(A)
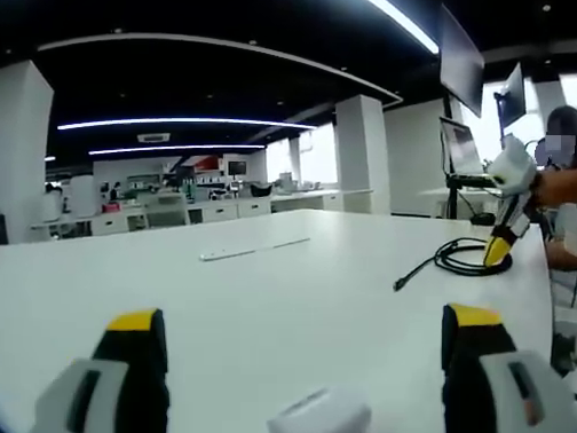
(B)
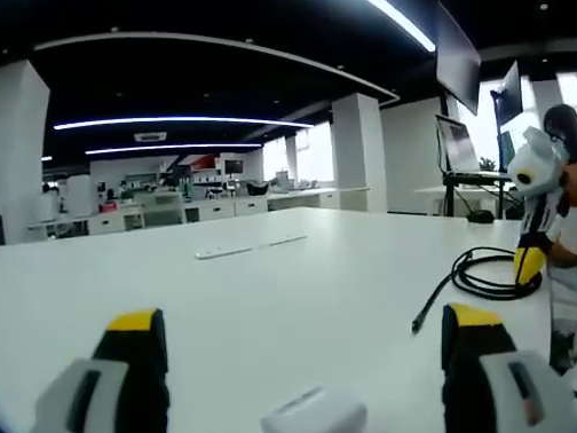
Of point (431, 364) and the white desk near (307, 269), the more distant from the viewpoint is the white desk near (307, 269).
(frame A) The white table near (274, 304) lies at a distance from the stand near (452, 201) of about 94 cm.
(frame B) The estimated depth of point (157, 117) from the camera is 416 cm.
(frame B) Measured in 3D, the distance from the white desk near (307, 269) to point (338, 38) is 336 cm.
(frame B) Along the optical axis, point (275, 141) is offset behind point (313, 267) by 565 cm.
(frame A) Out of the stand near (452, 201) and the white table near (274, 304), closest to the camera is the white table.
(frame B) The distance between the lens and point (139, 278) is 38 cm.
